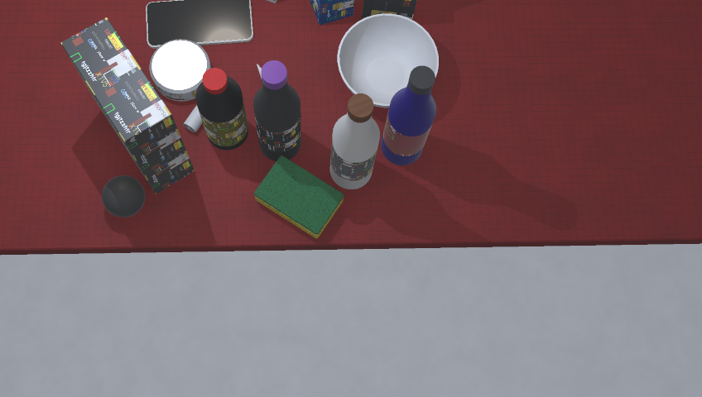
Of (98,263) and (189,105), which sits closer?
(189,105)

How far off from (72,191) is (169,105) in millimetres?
181

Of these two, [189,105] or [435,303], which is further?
[435,303]

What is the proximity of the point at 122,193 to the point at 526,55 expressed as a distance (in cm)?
62.0

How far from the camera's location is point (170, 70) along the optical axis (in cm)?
118.6

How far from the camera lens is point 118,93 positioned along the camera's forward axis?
988 millimetres

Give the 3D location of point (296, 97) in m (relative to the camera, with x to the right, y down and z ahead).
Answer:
(-0.068, -0.128, 1.060)

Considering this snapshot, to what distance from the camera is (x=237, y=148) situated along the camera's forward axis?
3.921 ft

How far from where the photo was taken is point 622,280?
74.85 inches

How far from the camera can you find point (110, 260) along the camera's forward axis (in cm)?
185.8

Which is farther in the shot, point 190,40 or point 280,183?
point 190,40

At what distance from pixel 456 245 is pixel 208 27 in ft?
1.579

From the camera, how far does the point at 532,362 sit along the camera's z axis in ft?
6.031

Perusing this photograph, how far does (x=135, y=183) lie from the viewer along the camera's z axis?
1126mm

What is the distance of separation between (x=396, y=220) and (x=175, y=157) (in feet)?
1.026

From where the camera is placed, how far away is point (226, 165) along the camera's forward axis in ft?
3.895

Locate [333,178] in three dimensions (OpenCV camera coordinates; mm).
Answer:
(-25, -28, 1183)
